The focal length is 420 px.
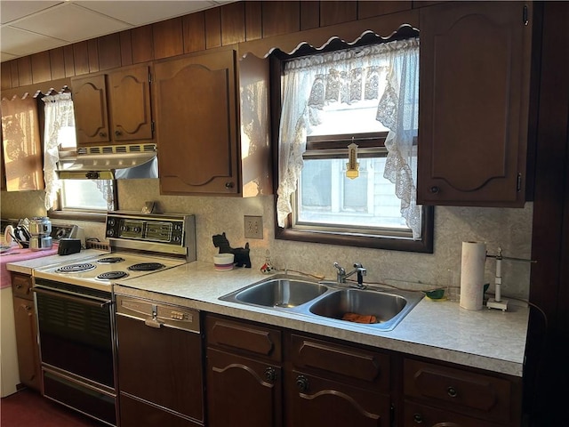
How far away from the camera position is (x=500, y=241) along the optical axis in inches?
72.7

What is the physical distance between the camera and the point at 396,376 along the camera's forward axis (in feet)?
5.02

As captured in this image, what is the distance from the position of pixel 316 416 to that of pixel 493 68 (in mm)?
1508

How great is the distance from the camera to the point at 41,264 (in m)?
2.79

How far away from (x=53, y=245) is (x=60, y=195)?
21.0 inches

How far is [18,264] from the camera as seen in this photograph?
2.79 metres

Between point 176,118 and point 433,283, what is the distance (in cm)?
161

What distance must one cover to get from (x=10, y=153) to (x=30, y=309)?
1.50 meters

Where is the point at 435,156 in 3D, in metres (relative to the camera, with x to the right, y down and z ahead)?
(0.59, -0.23, 1.63)

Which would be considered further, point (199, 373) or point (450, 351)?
point (199, 373)

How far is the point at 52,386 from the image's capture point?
2.67 metres

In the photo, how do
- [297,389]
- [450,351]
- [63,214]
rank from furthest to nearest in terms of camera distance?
[63,214], [297,389], [450,351]

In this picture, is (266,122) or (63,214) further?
(63,214)

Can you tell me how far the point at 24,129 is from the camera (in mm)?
3523

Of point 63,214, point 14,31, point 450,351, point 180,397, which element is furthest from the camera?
point 63,214

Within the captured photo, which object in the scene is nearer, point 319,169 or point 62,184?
point 319,169

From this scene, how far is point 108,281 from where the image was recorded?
2299mm

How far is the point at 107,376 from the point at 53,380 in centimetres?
57

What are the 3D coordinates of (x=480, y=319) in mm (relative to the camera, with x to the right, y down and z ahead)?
(769, 417, 1633)

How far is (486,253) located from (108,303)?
6.32 ft

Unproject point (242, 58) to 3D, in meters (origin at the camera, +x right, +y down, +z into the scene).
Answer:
(-0.22, -0.80, 2.15)

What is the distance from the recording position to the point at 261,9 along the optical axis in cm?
205

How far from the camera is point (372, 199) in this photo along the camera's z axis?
224cm
